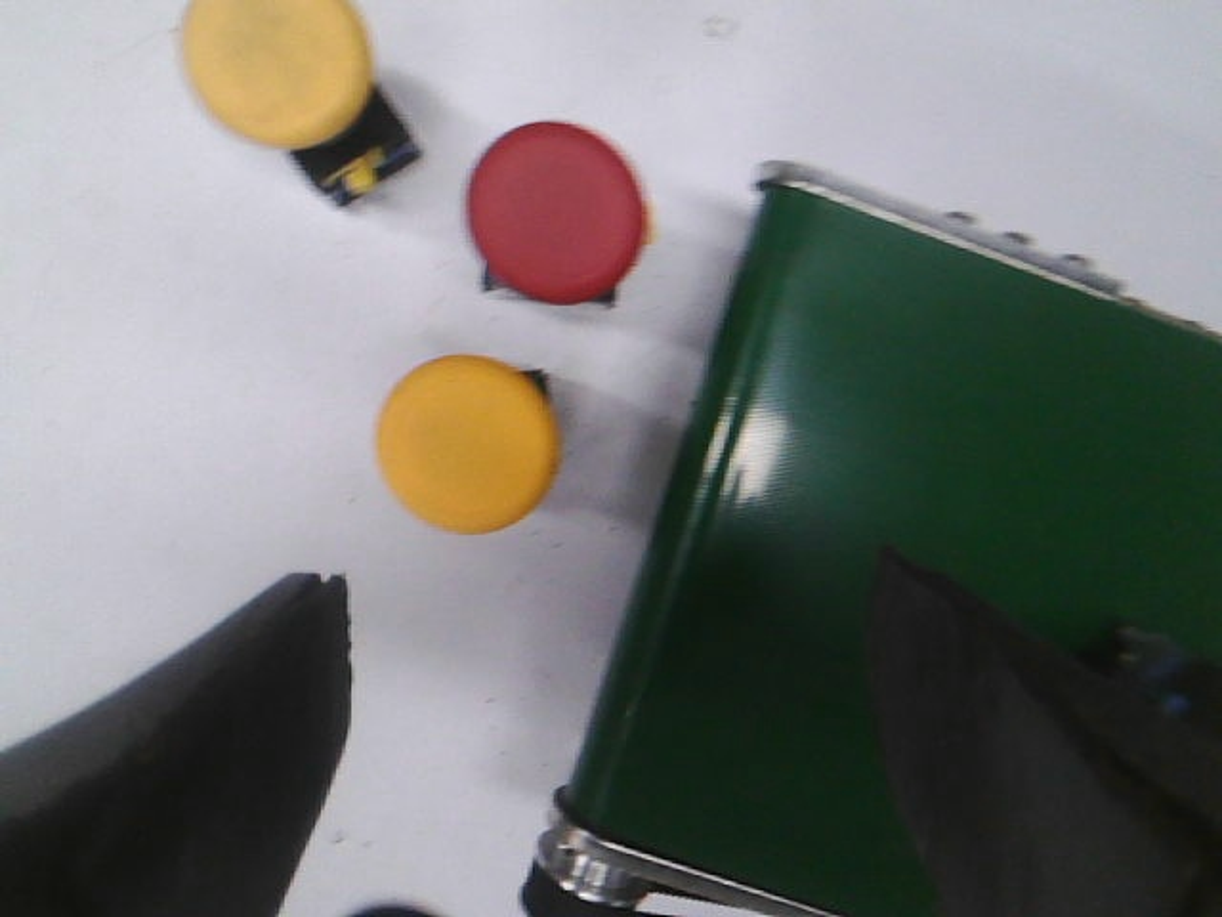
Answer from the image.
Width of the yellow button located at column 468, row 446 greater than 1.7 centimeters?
yes
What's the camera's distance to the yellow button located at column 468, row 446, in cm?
Roughly 19.4 centimeters from the viewpoint.
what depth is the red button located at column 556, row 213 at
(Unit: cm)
19.4 centimeters from the camera.
